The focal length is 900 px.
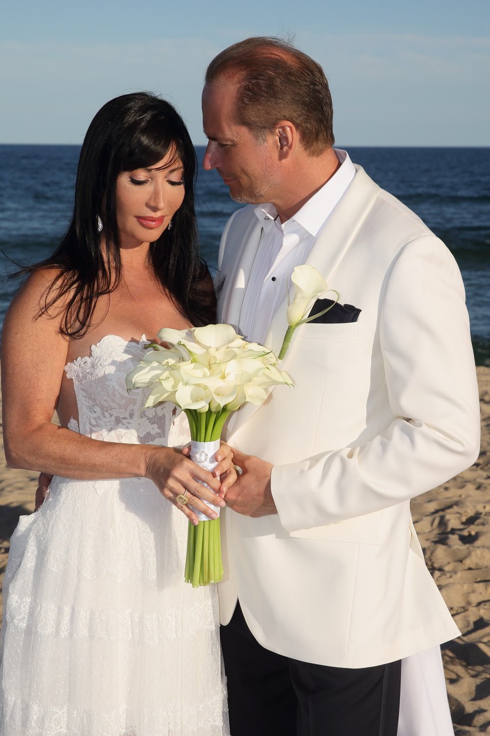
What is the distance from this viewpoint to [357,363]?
2.08 m

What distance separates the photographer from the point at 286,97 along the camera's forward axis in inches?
84.8

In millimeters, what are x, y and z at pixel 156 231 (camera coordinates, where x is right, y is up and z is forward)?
(-242, 372, 2443)

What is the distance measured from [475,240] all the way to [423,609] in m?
21.9

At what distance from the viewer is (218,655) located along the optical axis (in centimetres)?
225

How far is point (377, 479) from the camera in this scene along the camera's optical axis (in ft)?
6.50

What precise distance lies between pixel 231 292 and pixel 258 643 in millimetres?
929

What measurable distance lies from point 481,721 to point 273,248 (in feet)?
8.01

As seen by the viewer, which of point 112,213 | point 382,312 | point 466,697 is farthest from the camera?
point 466,697

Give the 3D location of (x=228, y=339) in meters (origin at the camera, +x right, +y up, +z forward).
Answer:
(-0.03, 0.06, 1.92)

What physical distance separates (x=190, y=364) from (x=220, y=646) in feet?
2.75

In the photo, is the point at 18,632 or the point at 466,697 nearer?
the point at 18,632

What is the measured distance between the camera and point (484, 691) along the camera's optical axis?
3.95 meters

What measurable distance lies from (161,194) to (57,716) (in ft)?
4.32

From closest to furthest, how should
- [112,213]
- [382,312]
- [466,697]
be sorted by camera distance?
[382,312], [112,213], [466,697]

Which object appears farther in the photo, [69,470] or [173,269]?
[173,269]

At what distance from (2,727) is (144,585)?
18.2 inches

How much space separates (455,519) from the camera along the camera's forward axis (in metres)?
5.81

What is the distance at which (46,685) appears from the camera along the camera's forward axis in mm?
2129

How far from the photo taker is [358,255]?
2094 mm

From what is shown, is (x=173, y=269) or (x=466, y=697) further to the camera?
(x=466, y=697)

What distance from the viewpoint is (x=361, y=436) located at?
214cm

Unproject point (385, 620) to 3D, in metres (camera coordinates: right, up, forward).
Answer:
(0.33, -0.59, 2.12)
